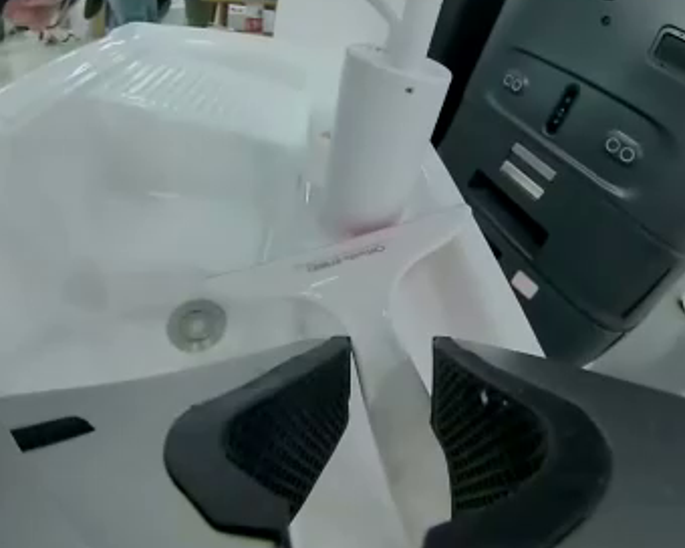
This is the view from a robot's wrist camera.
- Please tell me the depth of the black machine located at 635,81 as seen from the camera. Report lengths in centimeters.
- approximately 23.8 centimeters
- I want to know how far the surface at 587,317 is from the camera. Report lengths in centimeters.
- approximately 43.5 centimeters
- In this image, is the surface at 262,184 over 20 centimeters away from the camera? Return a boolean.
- true
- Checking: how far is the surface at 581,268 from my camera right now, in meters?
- approximately 0.412 meters
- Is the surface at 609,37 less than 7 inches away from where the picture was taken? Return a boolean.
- false
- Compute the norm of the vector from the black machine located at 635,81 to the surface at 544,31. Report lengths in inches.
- approximately 7.2 inches
